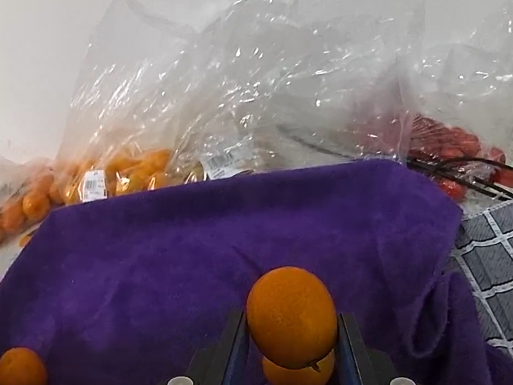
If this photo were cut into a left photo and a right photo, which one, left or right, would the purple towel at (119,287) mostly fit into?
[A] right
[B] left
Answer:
[B] left
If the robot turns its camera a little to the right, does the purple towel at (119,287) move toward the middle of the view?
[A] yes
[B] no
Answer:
[B] no
